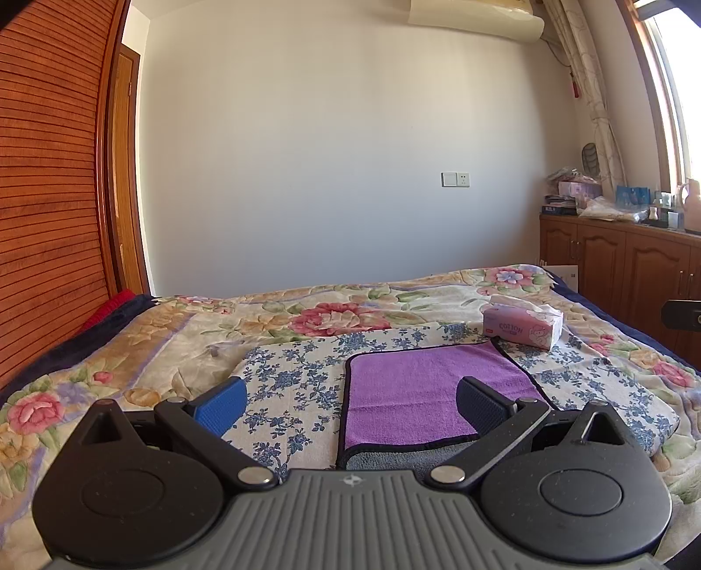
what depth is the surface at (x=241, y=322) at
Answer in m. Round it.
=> 0.89 m
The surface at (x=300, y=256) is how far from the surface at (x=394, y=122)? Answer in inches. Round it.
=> 37 in
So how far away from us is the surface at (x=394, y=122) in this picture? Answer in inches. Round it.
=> 64 in
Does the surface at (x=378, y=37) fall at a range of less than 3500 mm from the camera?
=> yes
